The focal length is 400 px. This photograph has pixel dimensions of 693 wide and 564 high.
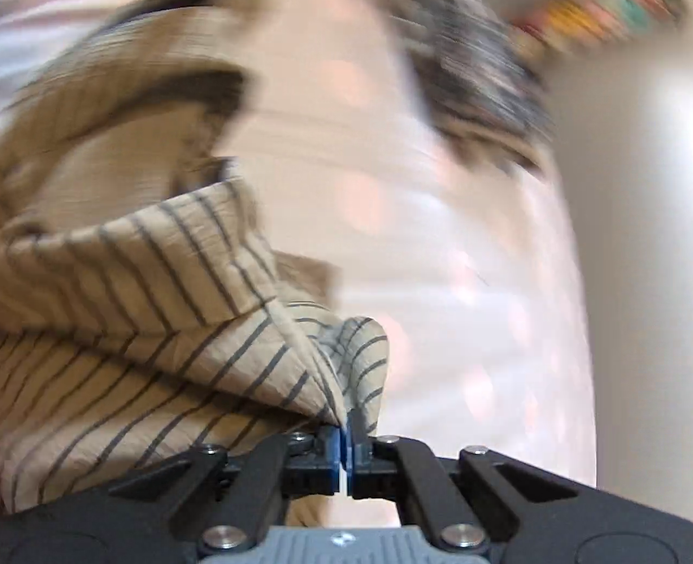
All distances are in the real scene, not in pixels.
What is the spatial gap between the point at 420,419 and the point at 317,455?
1.010ft

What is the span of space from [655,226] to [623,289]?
0.964 ft

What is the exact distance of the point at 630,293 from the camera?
1.339 m

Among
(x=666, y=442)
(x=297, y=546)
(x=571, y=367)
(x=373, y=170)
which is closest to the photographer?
(x=297, y=546)

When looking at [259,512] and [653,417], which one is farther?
[653,417]

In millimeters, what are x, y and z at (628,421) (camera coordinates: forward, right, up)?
(1279, 1127, -513)

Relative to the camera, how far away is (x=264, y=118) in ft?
1.096

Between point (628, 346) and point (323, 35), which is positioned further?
point (628, 346)

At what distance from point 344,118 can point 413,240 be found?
0.488 feet

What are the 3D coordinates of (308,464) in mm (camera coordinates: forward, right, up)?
(91, -9, -43)

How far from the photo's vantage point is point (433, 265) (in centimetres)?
45.0

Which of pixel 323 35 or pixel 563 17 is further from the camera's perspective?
pixel 563 17

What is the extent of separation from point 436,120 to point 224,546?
536mm

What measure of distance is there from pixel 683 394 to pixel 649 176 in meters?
0.863

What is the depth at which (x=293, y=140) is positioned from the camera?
1.150 feet

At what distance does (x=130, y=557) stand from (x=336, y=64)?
1.560 feet

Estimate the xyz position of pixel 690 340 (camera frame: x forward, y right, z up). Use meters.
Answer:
(1.148, 1.313, -0.172)

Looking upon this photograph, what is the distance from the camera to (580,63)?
1459mm

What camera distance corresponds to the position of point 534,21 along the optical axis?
4.750 ft

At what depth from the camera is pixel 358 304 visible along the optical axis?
1.176 ft

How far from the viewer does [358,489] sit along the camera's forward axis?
91 mm

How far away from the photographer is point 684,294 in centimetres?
118.3

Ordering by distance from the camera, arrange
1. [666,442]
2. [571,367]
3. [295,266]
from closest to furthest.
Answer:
[295,266] → [571,367] → [666,442]
